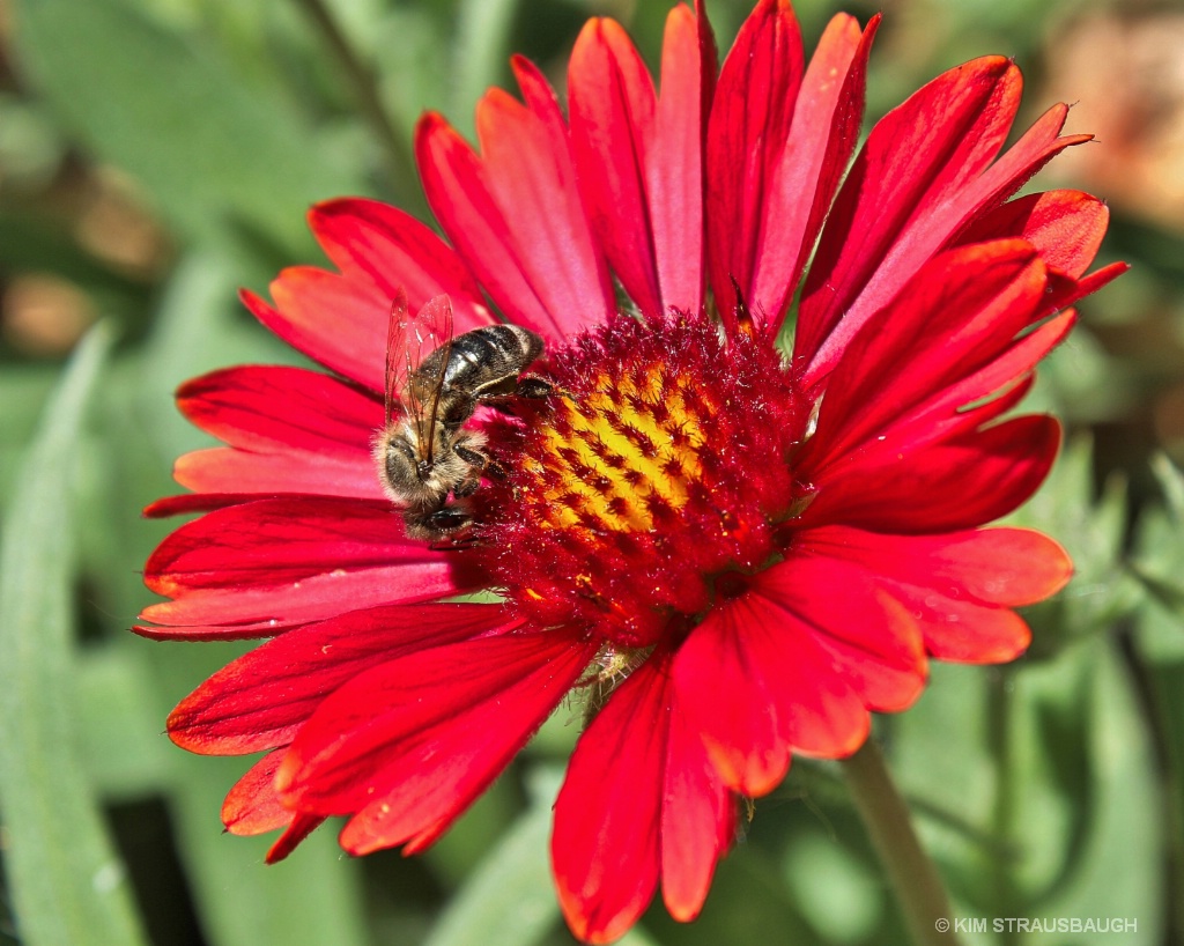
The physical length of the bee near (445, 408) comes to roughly fourteen millimetres.
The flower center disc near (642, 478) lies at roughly one hundred fourteen millimetres from the camera.
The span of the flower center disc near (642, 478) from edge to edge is twenty-one millimetres.
